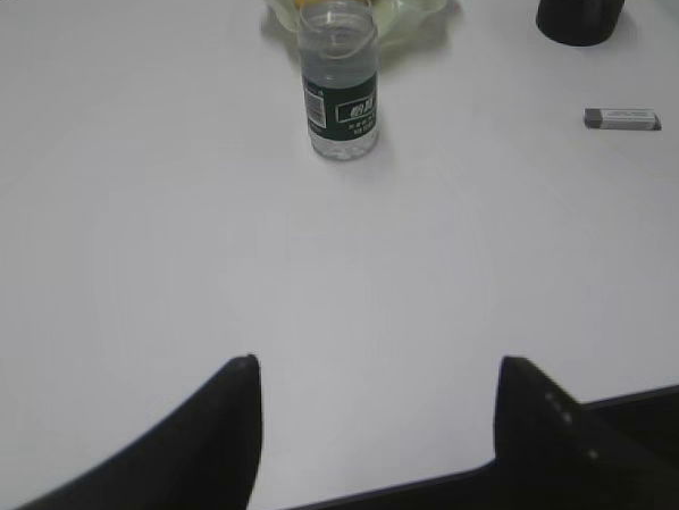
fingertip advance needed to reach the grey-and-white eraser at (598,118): 39 centimeters
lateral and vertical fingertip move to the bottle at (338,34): Left by 2 centimeters, up by 7 centimeters
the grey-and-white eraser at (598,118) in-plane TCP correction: Right by 20 centimeters, up by 0 centimeters
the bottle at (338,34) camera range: 39 centimeters
